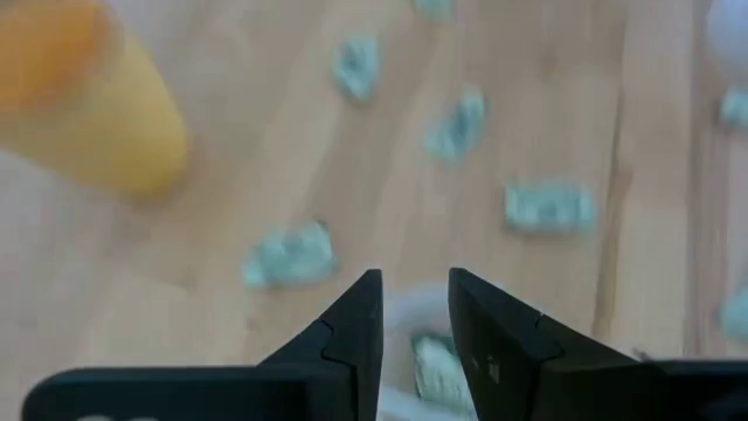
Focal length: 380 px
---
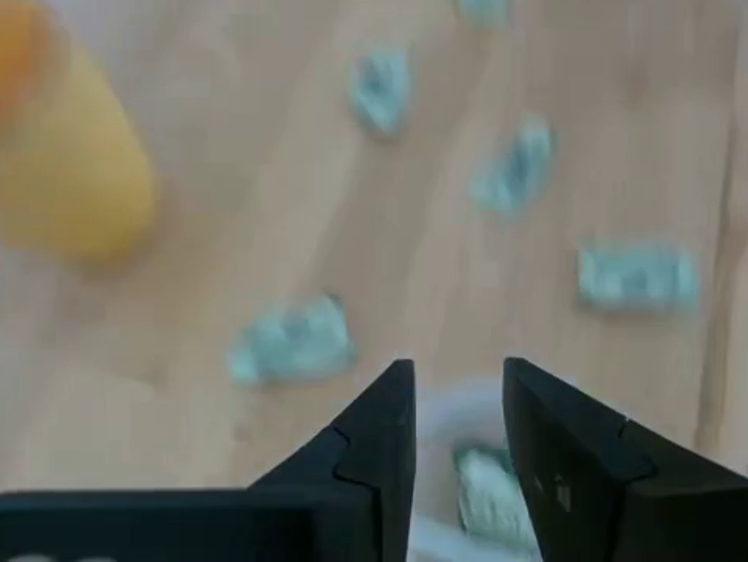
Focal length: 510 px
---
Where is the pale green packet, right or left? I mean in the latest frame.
right
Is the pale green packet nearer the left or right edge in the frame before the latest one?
right
